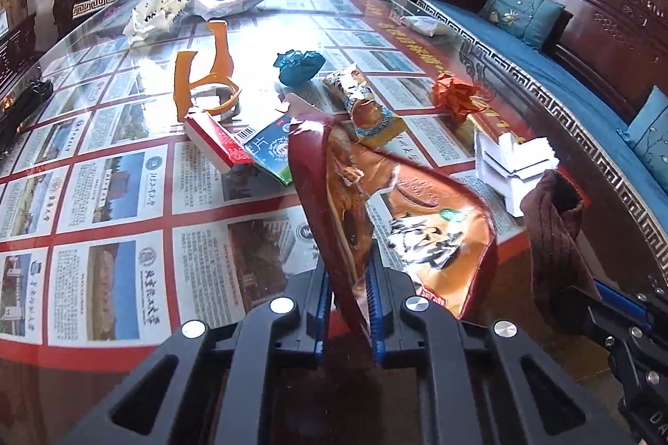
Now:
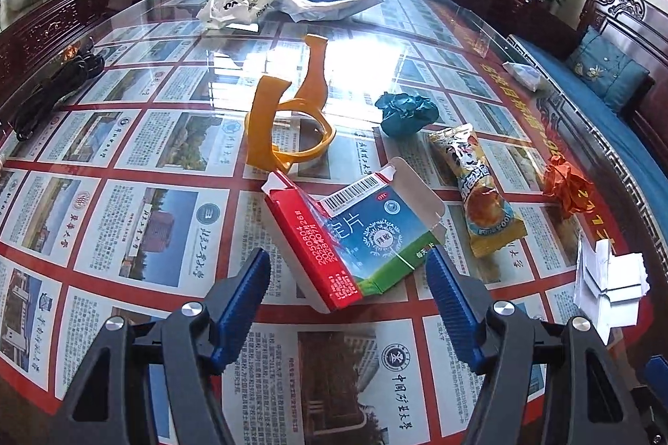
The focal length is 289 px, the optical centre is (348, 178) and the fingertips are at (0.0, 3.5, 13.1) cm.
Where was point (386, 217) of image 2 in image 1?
[285, 134]
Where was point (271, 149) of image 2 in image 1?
[191, 103]
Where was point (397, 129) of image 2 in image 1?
[290, 78]
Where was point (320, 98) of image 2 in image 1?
[227, 67]
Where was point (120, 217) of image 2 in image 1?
[88, 184]
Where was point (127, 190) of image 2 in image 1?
[91, 165]
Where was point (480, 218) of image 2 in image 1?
[364, 123]
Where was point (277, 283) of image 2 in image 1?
[208, 195]
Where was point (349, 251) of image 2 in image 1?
[259, 162]
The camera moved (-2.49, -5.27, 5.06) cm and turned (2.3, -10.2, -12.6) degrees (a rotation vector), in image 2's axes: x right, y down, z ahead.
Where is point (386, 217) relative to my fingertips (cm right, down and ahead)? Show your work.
Same point in image 1: (285, 134)
Lens distortion: small
With the camera's turn undone = (285, 134) rotated by (-2.3, 10.2, 12.6) degrees = (347, 140)
Parallax in y = 140 − 217 = -77 px
Pixels from centre = 140 − 178 = -38 px
Depth = (focal length × move down − pixels from centre × move ahead) / parallax = (289 × (-5.27) − (-38) × 5.06) / (-77) = (-1523.03 − (-192.28)) / (-77) = -1330.75 / (-77) = 17.3 cm
Right of the camera = (x − centre x) × depth / focal length = (386 − 348) × 17.3 / 289 = 2.3 cm
Down from the camera = (y − centre y) × depth / focal length = (217 − 178) × 17.3 / 289 = 2.3 cm
From the fingertips = (right, down, depth) − fingertips = (2.3, 2.3, 17.3) − (0.0, 3.5, 13.1) = (2.3, -1.2, 4.2) cm
Between the fingers? no
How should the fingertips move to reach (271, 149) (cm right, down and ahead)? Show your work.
Same point in image 1: (191, 103)
Lens distortion: too large to triangulate
Depth ≈ 15.5 cm
Right of the camera ≈ -4.3 cm
Down from the camera ≈ -1.6 cm
From the fingertips = (right, down, depth) − fingertips = (-4.3, -1.6, 15.5) − (0.0, 3.5, 13.1) = (-4.3, -5.1, 2.4) cm
Between the fingers? no
